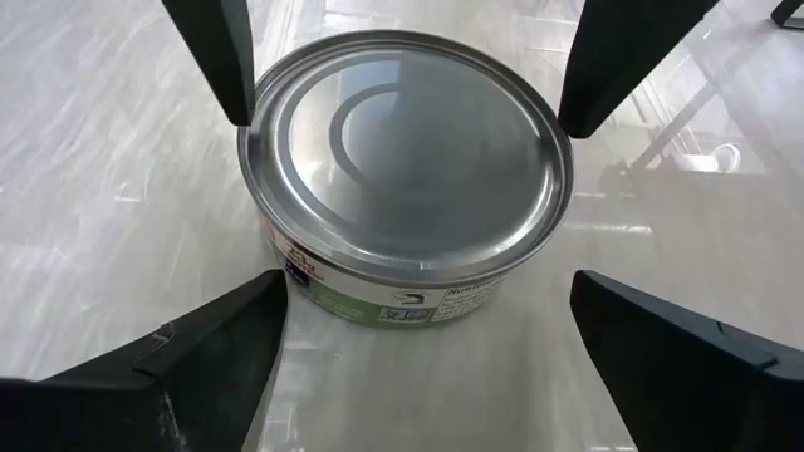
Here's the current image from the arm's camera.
Operator: Please report the distance between the fingertips and the can at [402, 165].
Robot: 1.4 in
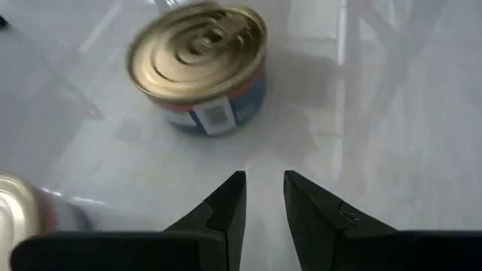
Operator: Please report the distance between the fingertips and the can at [200, 64].
Robot: 3.1 in
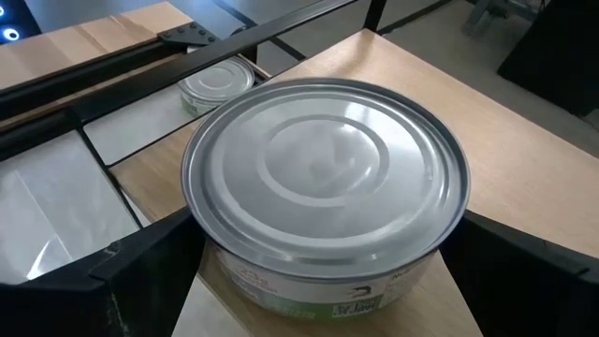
Operator: Please report the distance between the fingertips and the lid at [326, 183].
Robot: 0.7 in
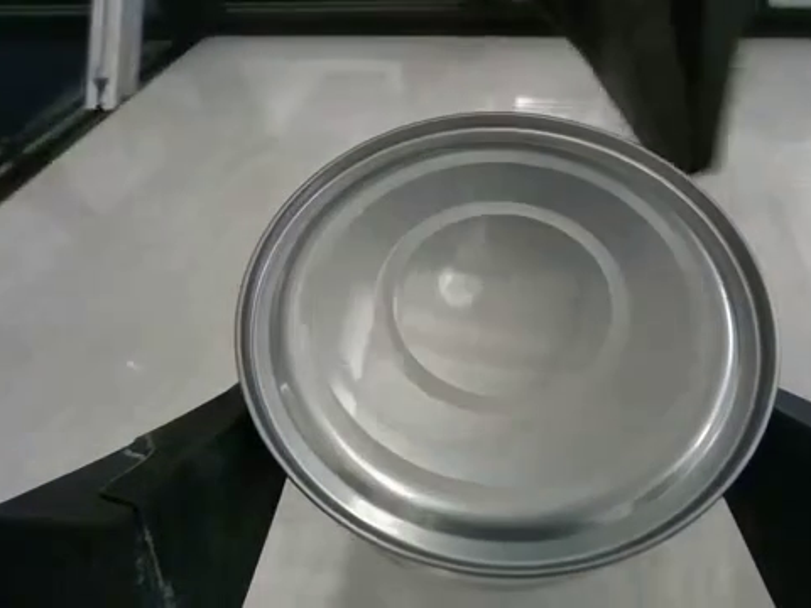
Operator: Please report the distance between the fingertips and the silver-lidded tin at [500, 340].
Robot: 0.9 in
